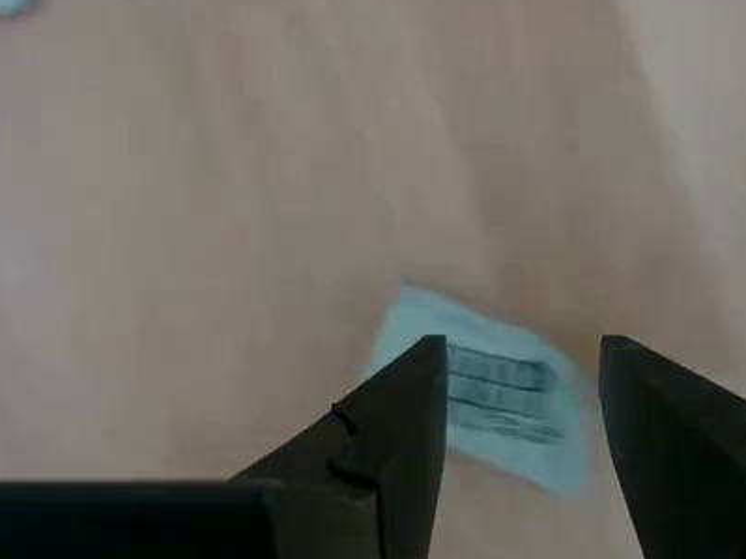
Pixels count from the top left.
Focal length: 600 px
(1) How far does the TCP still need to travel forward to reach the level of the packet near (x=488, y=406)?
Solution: 2.6 cm.
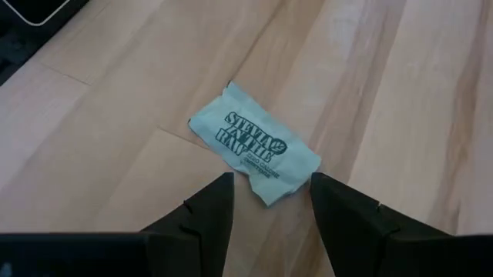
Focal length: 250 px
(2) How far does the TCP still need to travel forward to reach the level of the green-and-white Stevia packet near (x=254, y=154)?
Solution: 0.8 cm.
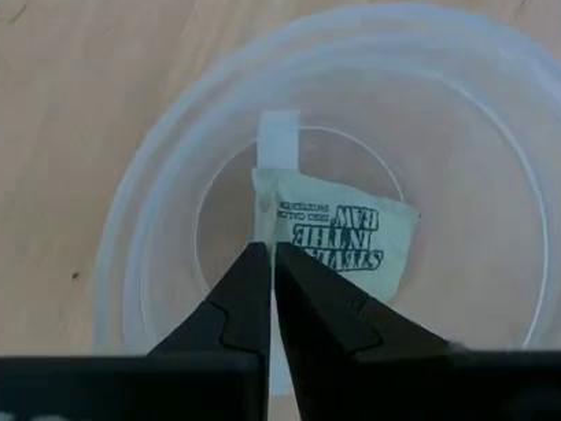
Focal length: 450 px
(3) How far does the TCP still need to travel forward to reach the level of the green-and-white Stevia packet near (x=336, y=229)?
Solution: 1.9 cm.
